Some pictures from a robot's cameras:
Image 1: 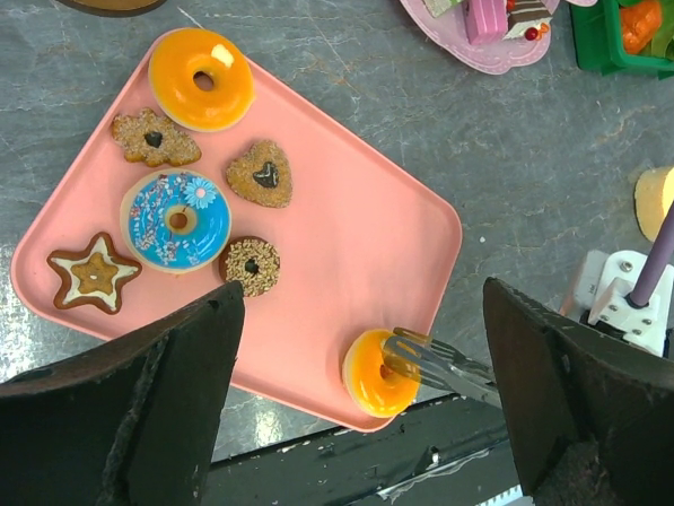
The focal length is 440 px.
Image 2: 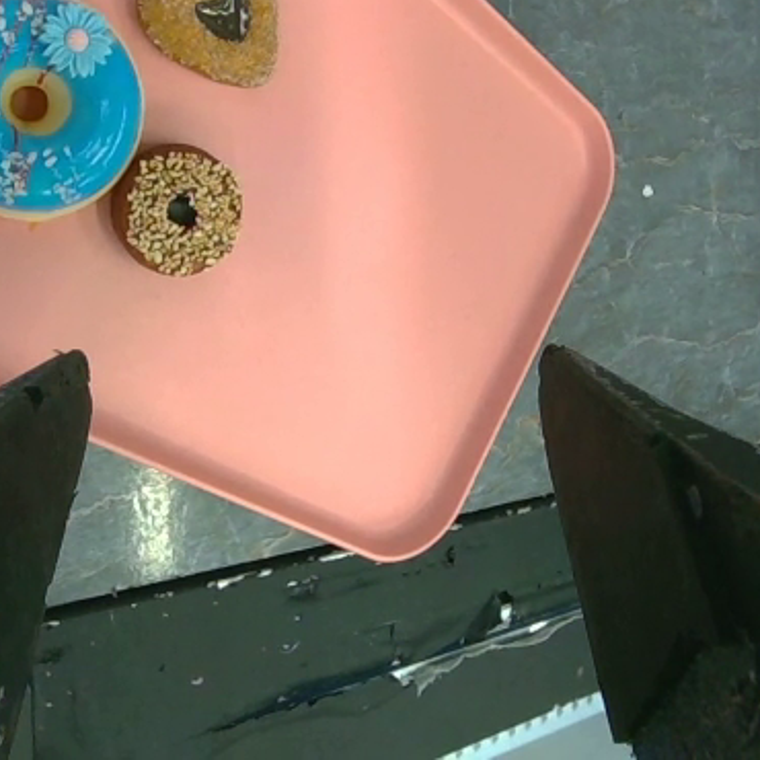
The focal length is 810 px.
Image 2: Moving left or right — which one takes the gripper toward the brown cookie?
left

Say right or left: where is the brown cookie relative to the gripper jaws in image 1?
left

